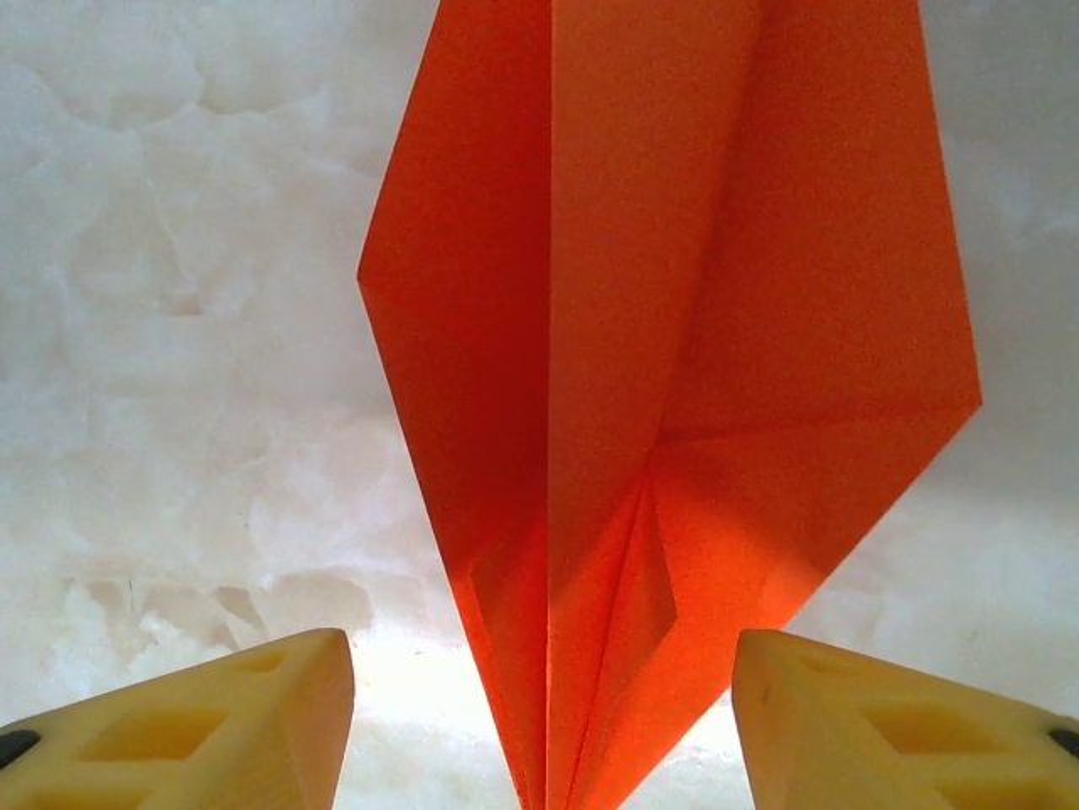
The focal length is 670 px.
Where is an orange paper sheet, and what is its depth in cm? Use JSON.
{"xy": [661, 279], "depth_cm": 9.8}
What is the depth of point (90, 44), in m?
0.144
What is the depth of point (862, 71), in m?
0.099
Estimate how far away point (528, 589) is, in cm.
10.6
